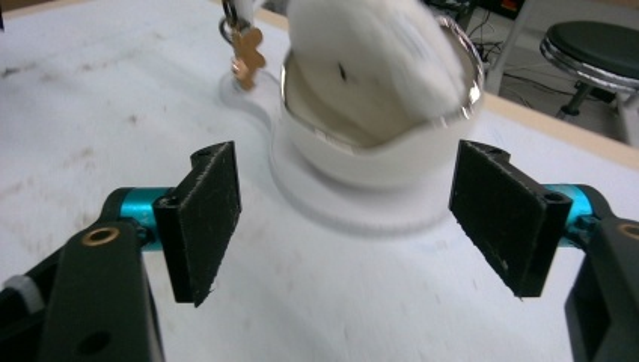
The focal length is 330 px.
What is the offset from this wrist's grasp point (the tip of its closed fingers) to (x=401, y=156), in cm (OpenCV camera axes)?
(3.8, -2.0, 7.4)

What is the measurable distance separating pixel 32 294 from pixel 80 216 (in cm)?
19.7

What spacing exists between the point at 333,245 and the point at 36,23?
50.0cm

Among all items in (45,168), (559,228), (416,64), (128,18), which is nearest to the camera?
(559,228)

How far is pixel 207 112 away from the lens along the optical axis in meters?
0.318

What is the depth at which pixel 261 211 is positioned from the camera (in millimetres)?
239

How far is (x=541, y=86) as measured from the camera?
5.690ft

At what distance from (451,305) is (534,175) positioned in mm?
159

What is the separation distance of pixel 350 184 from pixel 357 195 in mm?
11

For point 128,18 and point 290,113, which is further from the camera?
point 128,18

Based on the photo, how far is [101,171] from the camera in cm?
25.8

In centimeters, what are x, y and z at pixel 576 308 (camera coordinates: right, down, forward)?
(5.6, 2.8, 7.0)

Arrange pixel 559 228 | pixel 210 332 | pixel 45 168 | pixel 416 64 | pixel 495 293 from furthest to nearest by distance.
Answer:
pixel 45 168 > pixel 495 293 > pixel 210 332 > pixel 416 64 > pixel 559 228

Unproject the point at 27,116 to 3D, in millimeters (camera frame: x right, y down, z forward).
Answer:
(-266, -58, 298)

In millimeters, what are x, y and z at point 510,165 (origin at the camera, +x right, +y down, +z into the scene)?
(53, -4, 90)

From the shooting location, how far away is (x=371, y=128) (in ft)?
0.729

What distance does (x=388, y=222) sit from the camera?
22.4 centimetres

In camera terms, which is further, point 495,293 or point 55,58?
point 55,58

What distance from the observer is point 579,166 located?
0.297m

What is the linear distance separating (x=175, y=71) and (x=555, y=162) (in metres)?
0.399

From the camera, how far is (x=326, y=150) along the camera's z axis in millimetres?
201

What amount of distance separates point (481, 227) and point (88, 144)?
12.17 inches

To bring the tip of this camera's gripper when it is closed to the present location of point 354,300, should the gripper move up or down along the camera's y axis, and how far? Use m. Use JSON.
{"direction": "down", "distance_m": 0.066}

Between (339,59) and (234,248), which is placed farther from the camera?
(234,248)

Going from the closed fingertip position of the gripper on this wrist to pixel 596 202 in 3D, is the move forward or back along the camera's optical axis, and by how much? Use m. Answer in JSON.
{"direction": "back", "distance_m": 0.031}

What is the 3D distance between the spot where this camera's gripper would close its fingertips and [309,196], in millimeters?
124

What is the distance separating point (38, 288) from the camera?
65 millimetres
